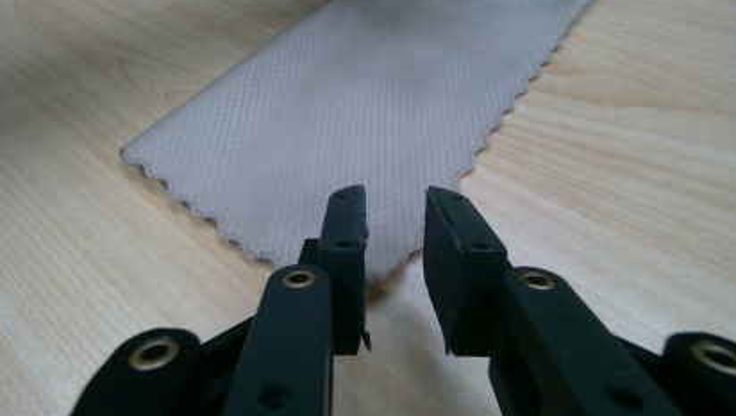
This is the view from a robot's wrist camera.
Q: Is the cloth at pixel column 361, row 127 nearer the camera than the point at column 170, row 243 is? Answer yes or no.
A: no
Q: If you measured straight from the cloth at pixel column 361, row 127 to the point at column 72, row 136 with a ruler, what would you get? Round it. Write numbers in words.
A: thirteen centimetres
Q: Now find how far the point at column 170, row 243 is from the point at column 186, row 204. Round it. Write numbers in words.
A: two centimetres
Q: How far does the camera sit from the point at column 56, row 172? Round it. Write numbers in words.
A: sixteen centimetres
